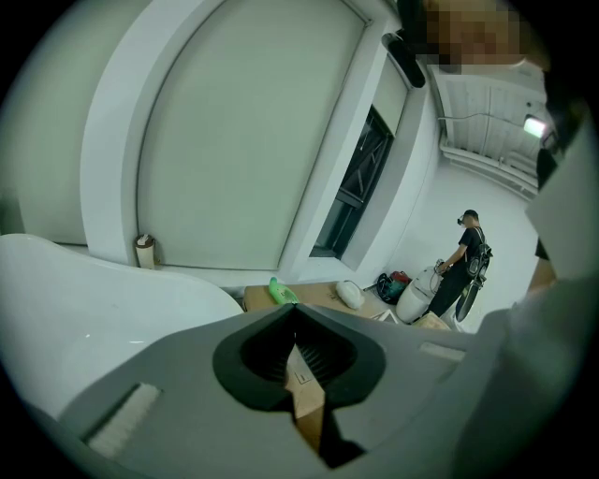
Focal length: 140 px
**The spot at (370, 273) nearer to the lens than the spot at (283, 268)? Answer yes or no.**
No.

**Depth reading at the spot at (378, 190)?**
49 inches.

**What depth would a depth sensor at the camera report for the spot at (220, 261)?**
30 inches.

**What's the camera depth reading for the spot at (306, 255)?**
33 inches.

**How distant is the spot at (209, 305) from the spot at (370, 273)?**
72 inches.

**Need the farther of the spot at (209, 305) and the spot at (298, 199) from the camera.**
The spot at (298, 199).

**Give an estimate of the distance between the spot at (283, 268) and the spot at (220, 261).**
15 inches.

